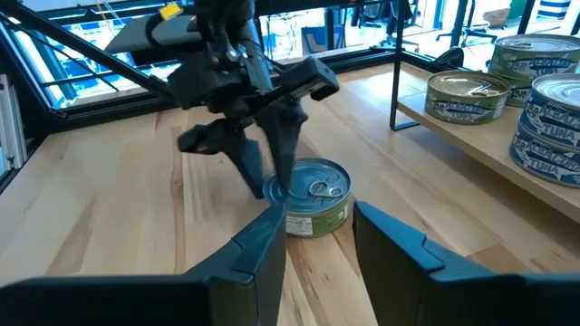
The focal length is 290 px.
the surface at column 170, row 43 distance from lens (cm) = 83.3
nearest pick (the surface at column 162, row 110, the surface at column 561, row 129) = surface at column 561, row 129
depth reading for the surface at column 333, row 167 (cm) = 29.7
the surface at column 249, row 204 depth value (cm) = 31.8
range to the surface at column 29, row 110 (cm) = 48.4
